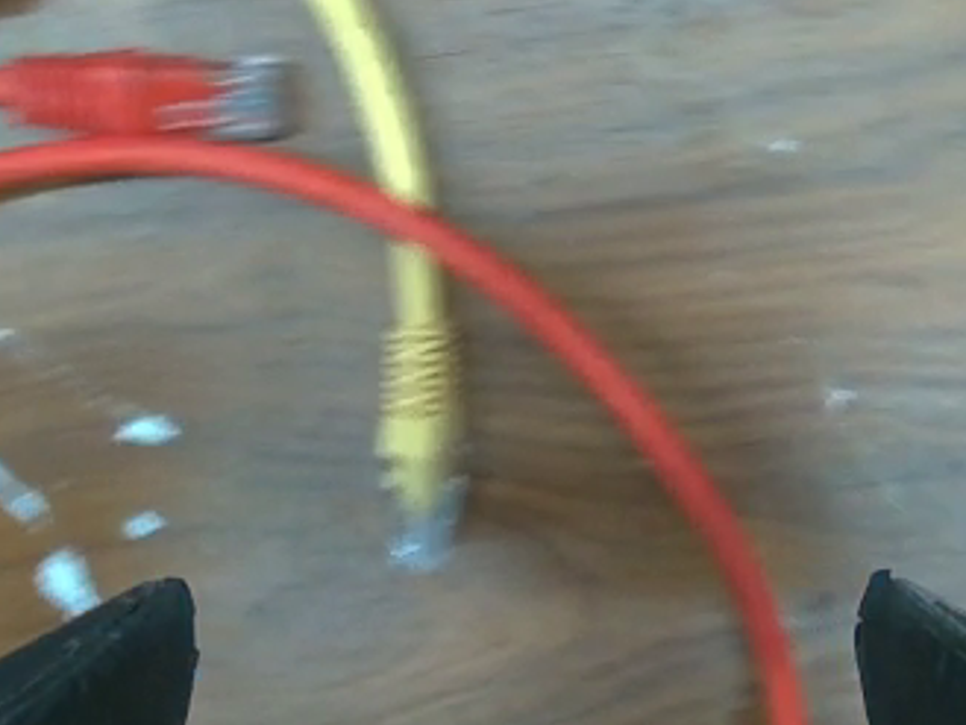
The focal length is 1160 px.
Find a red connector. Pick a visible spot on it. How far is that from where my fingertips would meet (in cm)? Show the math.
Where the fingertips would meet: at (520, 603), depth ≈ 14.9 cm
Red connector: at (113, 92), depth ≈ 18.6 cm
Ahead = object depth - fingertip depth = 18.6 - 14.9 = 3.7 cm
Right of the fingertips ≈ -6.6 cm
Down from the fingertips ≈ -7.8 cm
Total distance = sqrt(ahead^2 + right^2 + down^2) = sqrt(3.7^2 + (-6.6)^2 + (-7.8)^2) = 10.9 cm
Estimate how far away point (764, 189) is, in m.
0.193
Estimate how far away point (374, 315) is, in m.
0.203
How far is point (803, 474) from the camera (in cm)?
20.4
